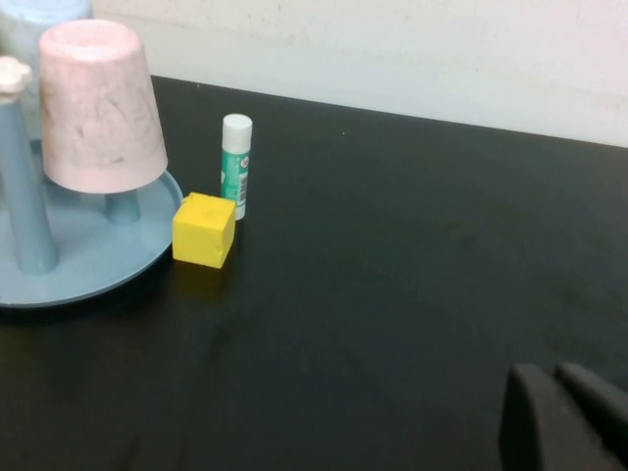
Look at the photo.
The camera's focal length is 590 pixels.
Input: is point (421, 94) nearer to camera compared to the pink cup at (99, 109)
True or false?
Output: False.
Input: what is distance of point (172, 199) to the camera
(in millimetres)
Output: 429 millimetres.
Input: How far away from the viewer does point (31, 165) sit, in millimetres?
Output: 325 millimetres.
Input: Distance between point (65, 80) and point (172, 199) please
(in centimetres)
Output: 13.8 centimetres.
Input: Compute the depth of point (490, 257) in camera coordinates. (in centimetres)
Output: 43.6 centimetres.
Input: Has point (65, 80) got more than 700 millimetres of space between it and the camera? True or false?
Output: False.
